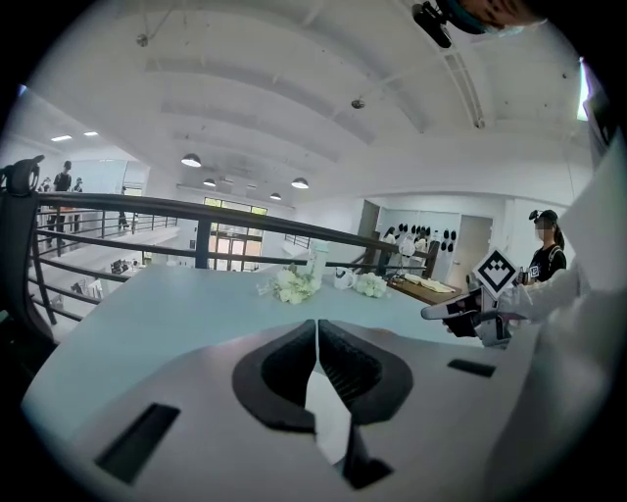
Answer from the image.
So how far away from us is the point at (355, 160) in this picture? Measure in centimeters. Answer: Roughly 381 centimeters.
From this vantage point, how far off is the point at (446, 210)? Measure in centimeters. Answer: Roughly 319 centimeters.
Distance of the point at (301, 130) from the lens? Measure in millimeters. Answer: Roughly 3200 millimeters.
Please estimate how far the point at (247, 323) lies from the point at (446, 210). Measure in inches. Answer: Roughly 193 inches.
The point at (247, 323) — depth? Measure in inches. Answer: Roughly 12 inches.
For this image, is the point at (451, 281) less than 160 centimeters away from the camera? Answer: No.
